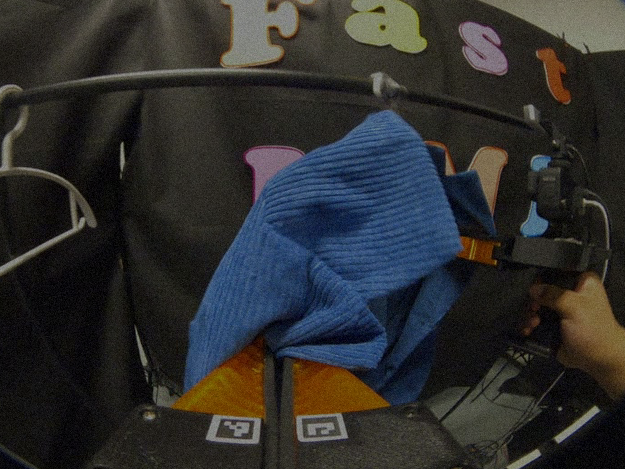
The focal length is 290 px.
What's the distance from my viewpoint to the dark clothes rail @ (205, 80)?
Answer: roughly 7 in
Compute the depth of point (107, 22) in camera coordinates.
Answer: roughly 15 in
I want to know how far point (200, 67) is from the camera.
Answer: roughly 24 in
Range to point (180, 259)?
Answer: roughly 27 in
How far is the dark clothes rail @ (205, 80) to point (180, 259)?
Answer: roughly 24 in
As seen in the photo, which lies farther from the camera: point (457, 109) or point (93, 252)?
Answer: point (93, 252)
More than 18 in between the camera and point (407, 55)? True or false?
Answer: true
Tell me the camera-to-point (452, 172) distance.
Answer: roughly 26 in
